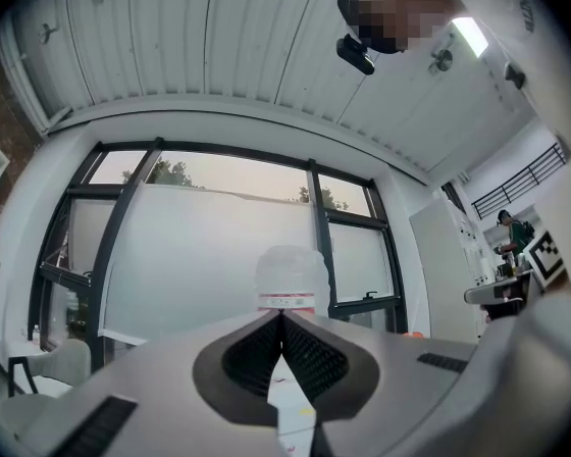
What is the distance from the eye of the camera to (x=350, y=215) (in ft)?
4.827

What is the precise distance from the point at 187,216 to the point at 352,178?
6.146 feet

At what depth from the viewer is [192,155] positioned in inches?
51.26

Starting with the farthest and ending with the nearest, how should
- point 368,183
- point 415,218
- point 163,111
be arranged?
1. point 368,183
2. point 415,218
3. point 163,111

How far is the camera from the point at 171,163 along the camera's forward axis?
119.6 cm

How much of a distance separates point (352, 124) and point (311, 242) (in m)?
1.403

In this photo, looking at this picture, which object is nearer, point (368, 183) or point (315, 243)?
point (315, 243)

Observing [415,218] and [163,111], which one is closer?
[163,111]

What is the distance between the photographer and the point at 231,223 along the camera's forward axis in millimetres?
1126

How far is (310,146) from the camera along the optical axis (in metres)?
1.510

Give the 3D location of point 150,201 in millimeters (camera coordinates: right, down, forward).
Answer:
(-1083, -231, 977)

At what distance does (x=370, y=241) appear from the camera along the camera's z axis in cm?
148.6

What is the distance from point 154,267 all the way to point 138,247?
21.1cm

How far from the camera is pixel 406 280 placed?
126.2 centimetres

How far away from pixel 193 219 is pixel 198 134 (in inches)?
35.23

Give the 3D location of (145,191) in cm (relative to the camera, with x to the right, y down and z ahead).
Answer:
(-117.3, -32.9, 99.3)

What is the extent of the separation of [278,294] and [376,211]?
1760mm

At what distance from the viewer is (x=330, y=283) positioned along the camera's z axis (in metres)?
1.102

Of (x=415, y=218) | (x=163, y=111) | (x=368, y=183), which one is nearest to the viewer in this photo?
(x=163, y=111)

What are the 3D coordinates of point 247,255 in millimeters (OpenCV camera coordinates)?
(-274, 193, 1062)

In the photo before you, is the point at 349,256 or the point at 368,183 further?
the point at 368,183

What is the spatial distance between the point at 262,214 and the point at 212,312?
81.5 centimetres

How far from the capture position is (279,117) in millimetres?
1251
